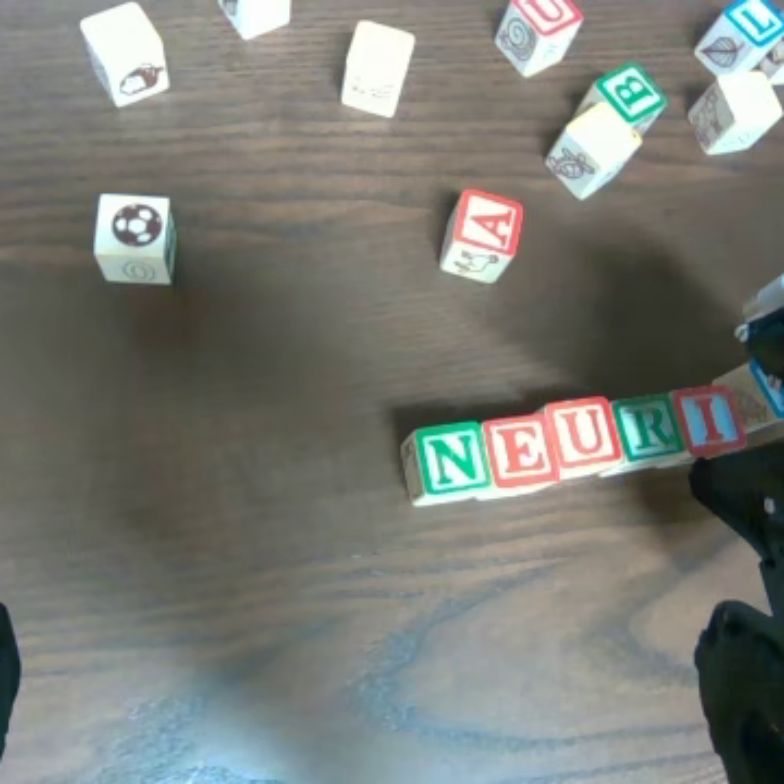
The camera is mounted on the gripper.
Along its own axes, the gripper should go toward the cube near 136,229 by 0.094 m to the left and 0.001 m up.
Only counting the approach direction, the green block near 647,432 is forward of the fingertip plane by 0.201 m.
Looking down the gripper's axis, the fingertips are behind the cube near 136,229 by 0.237 m.
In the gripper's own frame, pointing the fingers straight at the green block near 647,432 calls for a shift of 0.130 m to the right and 0.080 m down.
